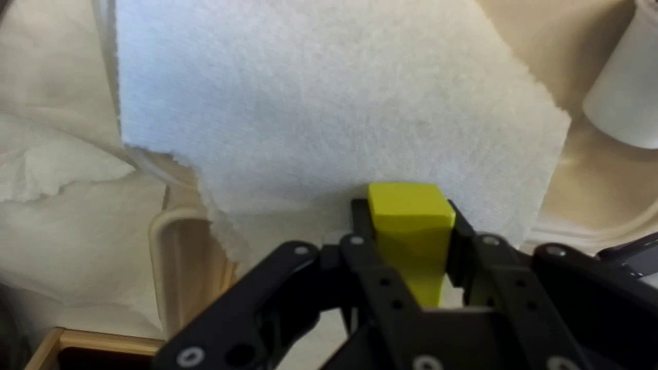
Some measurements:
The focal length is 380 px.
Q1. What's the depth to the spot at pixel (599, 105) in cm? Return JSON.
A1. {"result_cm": 15.9}

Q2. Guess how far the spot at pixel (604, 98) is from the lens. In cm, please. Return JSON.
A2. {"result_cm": 15.6}

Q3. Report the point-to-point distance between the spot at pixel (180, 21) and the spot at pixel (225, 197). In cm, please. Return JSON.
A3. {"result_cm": 7.1}

